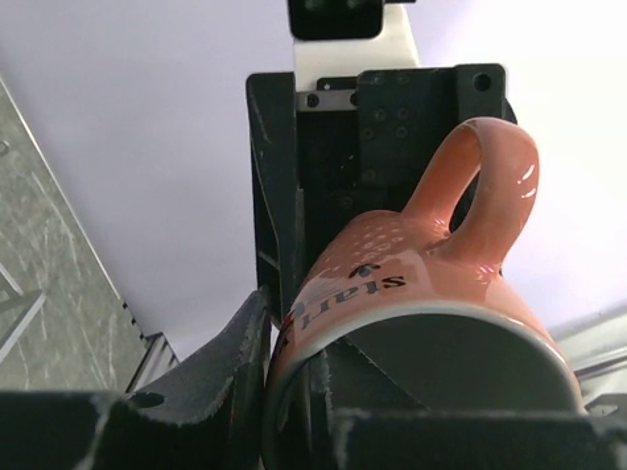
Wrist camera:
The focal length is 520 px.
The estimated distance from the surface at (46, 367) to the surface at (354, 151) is 49 centimeters.
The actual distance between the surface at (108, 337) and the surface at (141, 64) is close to 39 centimeters.
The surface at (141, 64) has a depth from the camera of 73 centimeters.
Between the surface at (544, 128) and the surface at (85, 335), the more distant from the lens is the surface at (544, 128).
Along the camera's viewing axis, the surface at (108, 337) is 71 centimeters out.
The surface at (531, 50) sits 77 centimeters from the camera.
